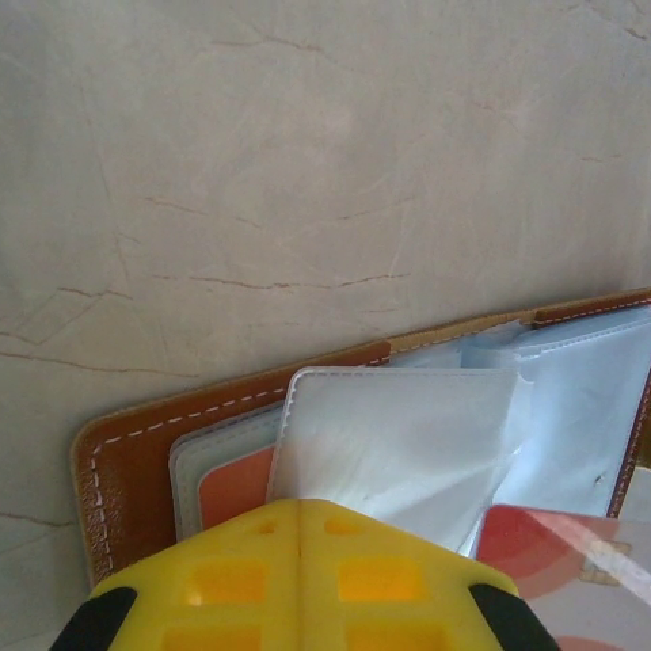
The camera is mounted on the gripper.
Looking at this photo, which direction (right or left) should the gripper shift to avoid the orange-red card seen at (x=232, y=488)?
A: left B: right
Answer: B
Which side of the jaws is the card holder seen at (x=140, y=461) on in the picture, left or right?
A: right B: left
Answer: B
